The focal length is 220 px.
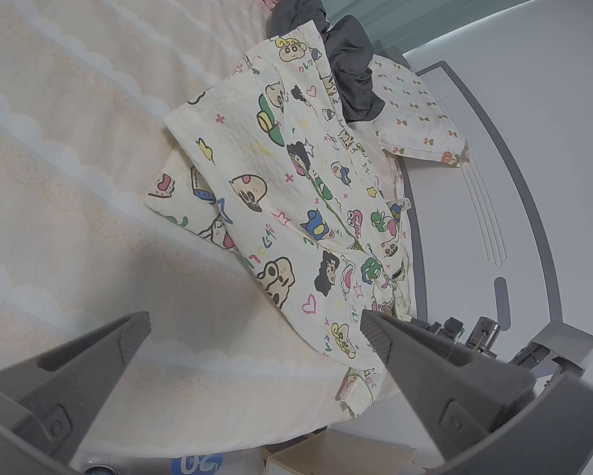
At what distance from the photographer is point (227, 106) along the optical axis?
0.14 meters

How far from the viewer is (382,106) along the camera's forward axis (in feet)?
1.42

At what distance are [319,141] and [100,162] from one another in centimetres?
27.9

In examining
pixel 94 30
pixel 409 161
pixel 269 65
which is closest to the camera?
pixel 94 30

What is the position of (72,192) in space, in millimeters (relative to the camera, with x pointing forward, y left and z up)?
(85, 125, 21)

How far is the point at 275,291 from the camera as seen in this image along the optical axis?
0.18 metres

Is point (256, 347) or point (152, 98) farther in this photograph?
point (256, 347)

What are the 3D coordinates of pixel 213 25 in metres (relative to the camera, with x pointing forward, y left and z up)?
(0.191, 0.094, 0.264)

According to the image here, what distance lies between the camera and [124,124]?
0.11 m

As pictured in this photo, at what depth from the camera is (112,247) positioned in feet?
0.34

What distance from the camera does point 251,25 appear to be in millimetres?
263

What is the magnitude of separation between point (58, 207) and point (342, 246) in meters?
0.30

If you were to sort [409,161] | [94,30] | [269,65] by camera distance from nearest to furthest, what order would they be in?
[94,30] → [269,65] → [409,161]

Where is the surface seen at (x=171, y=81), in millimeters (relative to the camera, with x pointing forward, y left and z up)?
(142, 103, 132)

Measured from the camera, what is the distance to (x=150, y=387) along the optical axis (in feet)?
0.35

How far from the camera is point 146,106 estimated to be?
124 millimetres

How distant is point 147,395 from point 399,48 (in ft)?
6.33

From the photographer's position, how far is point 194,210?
0.14 m

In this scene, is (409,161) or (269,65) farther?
(409,161)

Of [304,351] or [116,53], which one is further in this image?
[304,351]

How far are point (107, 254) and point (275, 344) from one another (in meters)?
0.15

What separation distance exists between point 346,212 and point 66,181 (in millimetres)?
324

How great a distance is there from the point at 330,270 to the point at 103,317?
222 millimetres
